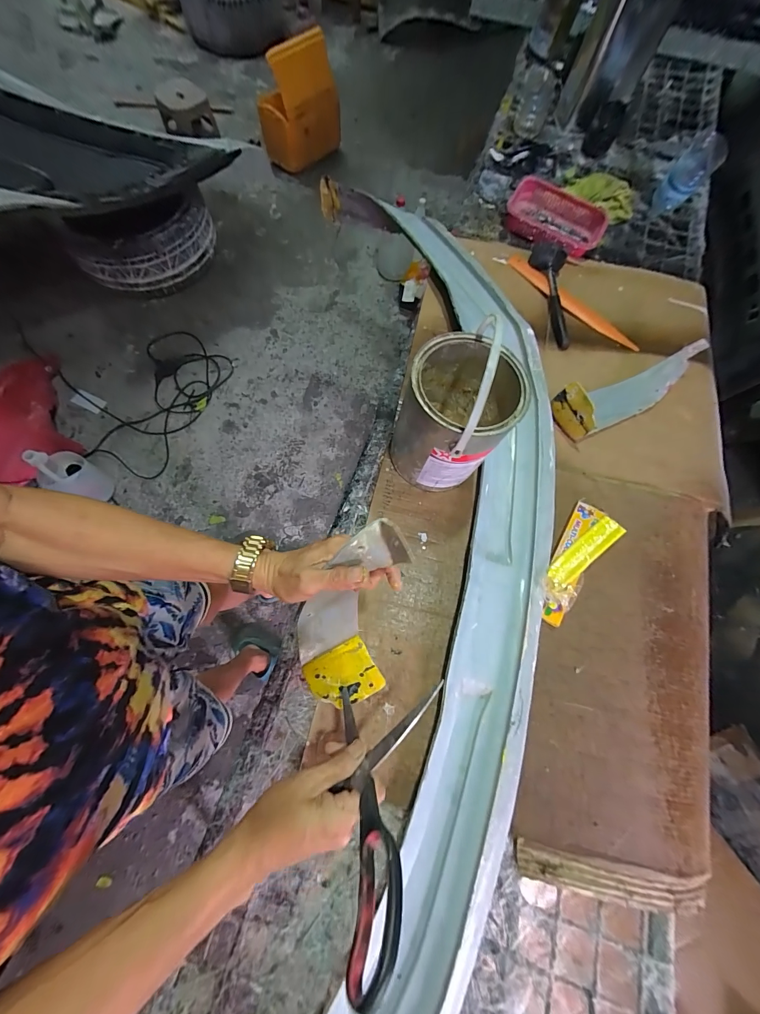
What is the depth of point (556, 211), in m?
0.818
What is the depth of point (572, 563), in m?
0.561
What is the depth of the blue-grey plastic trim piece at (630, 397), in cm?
67.2
